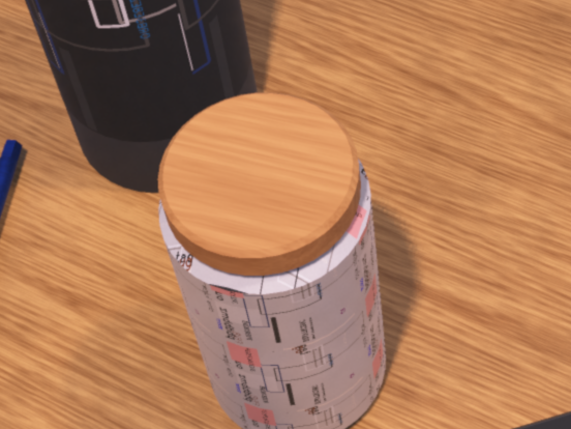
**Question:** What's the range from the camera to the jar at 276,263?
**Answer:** 46.1 centimeters

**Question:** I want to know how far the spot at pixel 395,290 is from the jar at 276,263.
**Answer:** 15.9 centimeters

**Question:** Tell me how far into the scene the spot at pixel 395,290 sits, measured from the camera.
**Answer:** 61.1 centimeters

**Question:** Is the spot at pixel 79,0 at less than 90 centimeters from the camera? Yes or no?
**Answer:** yes

